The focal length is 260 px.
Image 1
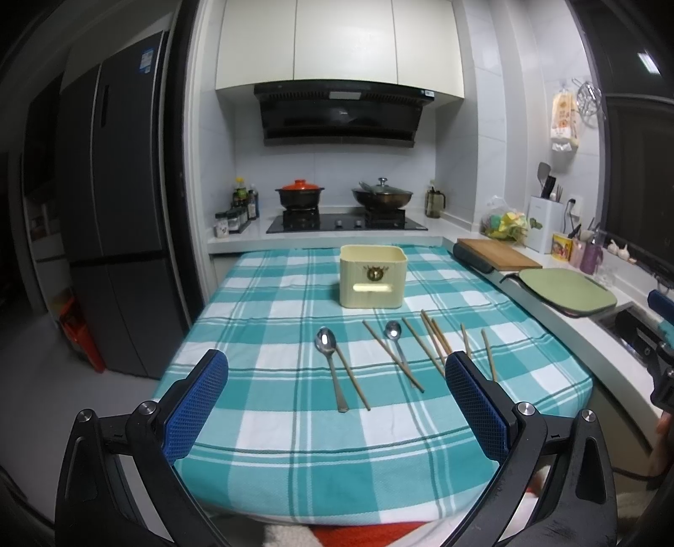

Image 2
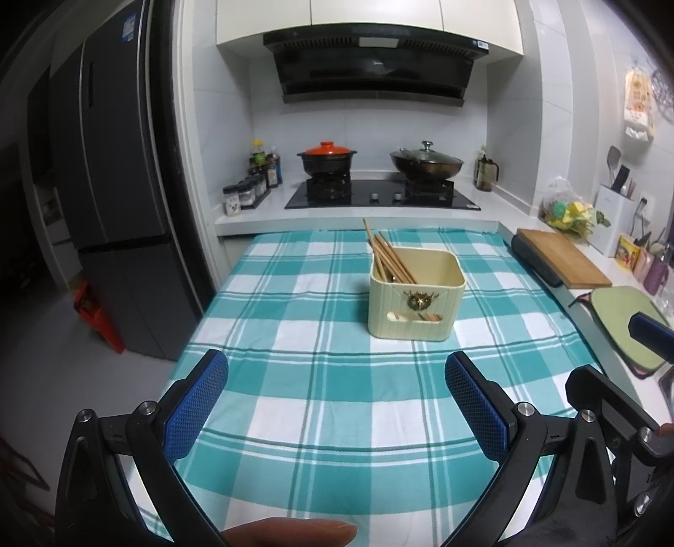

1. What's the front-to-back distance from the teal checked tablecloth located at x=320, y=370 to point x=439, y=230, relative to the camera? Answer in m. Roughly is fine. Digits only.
0.41
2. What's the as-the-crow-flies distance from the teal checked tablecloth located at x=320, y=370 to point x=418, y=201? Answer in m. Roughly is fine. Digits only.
0.77
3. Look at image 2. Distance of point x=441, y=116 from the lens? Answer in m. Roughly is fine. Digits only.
1.06
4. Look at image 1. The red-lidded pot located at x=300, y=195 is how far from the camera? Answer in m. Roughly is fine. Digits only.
1.19
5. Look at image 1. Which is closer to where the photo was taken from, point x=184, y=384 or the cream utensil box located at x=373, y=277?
point x=184, y=384
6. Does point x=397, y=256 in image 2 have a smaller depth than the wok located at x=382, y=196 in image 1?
yes
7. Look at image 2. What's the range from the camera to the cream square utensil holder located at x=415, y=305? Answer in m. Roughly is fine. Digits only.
0.40
